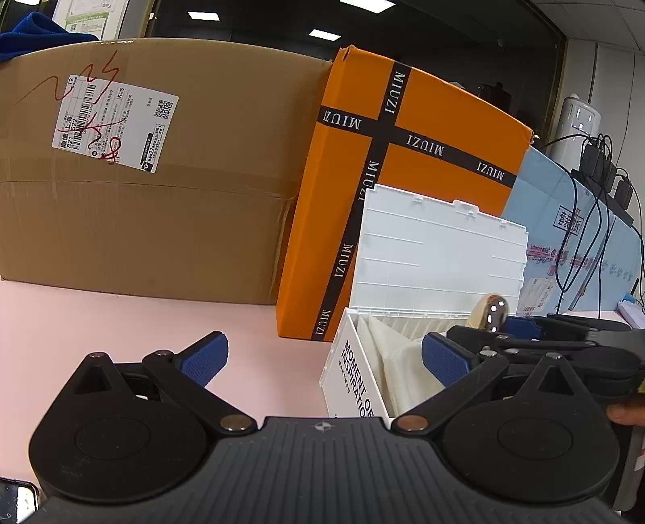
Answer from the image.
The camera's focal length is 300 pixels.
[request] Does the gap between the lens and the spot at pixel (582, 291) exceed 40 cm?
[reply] Yes
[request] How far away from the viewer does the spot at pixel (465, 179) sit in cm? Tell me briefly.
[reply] About 25.1 cm.
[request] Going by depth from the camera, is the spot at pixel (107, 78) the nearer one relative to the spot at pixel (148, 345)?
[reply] Yes
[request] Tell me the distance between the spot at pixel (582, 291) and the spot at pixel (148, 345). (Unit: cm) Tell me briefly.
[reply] Approximately 89.5 cm.
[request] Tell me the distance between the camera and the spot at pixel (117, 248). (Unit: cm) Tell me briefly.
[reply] Estimated at 27.4 cm.
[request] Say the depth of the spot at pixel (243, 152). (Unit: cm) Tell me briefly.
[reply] The depth is 26.0 cm.
